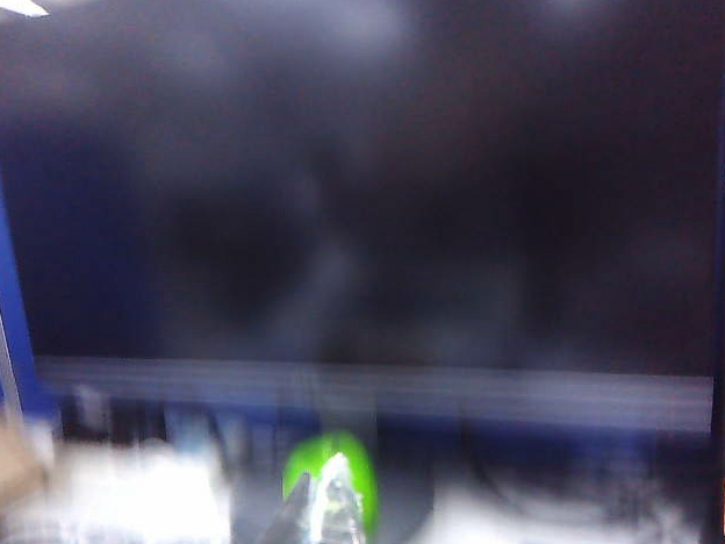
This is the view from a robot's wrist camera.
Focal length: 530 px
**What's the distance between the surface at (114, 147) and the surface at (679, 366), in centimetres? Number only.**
48.9

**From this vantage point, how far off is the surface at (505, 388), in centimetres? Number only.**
41.1

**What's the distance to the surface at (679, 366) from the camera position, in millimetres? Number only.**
371

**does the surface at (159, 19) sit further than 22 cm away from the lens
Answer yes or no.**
yes

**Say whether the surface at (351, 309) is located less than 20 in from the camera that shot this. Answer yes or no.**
yes

